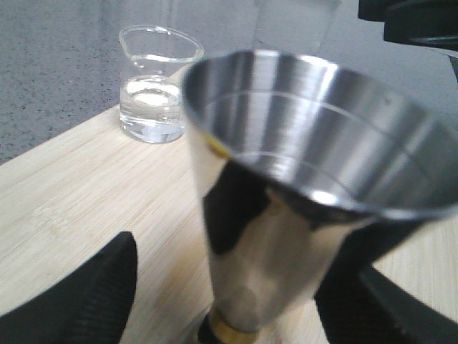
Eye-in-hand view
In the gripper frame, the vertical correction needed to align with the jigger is 36 mm up.
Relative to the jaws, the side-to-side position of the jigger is 25 mm right.
